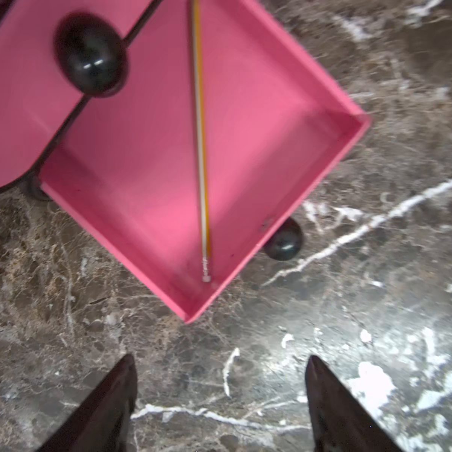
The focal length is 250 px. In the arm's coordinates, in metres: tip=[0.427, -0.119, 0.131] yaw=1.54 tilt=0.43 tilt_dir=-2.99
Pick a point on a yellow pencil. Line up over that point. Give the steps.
Yellow pencil: at (202, 148)
Going straight down, the gripper lands at: (231, 282)
Offset right in the image ≈ -0.022 m
Offset up in the image ≈ 0.100 m
Image right, in the arm's axes = (cos(yaw), sin(yaw)) = (cos(1.54), sin(1.54)) = (0.031, 1.000)
Image up, in the arm's axes = (-sin(yaw), cos(yaw)) = (-1.000, 0.031)
Move = offset right * image right + offset up * image up = -0.022 * (0.031, 1.000) + 0.100 * (-1.000, 0.031) = (-0.101, -0.019) m
Target = tip + move = (0.427, -0.119) + (-0.101, -0.019) = (0.326, -0.138) m
Distance to move = sqrt((-0.101)^2 + (-0.019)^2) = 0.103 m
Lined up already (within 0.02 m)? 0.103 >= 0.02, so no
